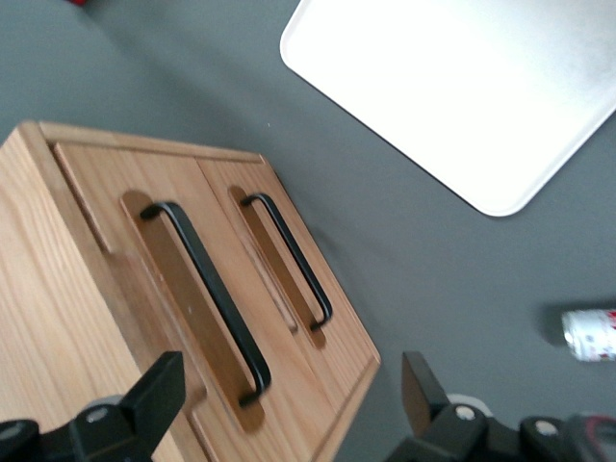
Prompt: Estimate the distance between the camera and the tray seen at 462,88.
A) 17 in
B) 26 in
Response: A) 17 in

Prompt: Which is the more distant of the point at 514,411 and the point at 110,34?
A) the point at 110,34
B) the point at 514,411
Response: A) the point at 110,34

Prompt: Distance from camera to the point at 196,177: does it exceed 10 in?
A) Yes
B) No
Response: A) Yes

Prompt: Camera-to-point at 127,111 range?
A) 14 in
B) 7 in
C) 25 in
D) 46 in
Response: C) 25 in

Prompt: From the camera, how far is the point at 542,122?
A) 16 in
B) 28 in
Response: A) 16 in

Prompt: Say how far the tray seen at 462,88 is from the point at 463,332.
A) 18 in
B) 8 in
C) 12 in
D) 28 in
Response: C) 12 in

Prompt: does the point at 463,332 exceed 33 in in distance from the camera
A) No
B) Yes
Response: A) No

